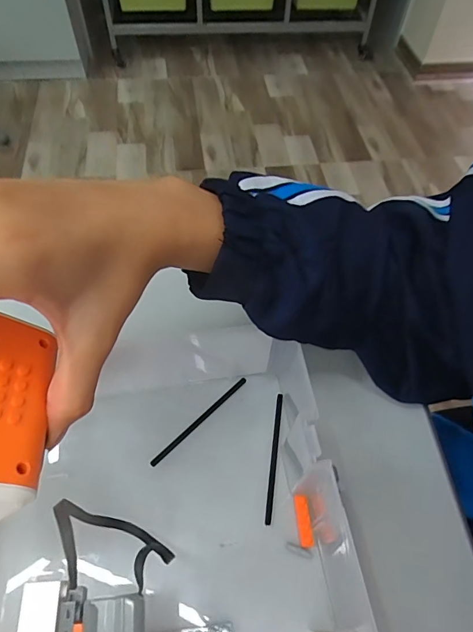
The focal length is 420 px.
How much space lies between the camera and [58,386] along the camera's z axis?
19.7cm

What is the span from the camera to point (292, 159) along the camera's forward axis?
151.7 centimetres

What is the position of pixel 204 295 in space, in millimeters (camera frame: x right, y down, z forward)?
(-19, -12, 253)

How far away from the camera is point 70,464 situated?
29.4cm

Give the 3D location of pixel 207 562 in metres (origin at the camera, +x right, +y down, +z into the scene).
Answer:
(-0.018, 0.160, 0.267)

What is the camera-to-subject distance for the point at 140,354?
299 mm

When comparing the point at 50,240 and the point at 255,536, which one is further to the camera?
the point at 255,536

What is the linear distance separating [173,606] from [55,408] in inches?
5.93

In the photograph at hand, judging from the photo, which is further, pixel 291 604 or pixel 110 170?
pixel 110 170

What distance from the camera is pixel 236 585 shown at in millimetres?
260

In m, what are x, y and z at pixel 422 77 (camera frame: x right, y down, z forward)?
(0.799, -1.020, 1.835)

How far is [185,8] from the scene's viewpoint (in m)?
1.774

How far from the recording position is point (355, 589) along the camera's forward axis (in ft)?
0.803

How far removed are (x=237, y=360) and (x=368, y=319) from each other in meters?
0.110

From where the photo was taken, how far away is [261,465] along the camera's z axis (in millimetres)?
308

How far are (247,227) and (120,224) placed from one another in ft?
0.239

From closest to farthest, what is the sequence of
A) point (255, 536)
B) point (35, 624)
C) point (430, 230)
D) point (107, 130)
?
point (35, 624), point (255, 536), point (430, 230), point (107, 130)

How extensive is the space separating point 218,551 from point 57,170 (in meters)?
1.467

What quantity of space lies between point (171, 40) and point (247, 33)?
0.343 meters

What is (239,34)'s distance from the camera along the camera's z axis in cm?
185.3

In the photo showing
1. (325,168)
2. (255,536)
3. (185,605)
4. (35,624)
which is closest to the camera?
(35,624)

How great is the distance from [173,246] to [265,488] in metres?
0.186

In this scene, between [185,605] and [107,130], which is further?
[107,130]
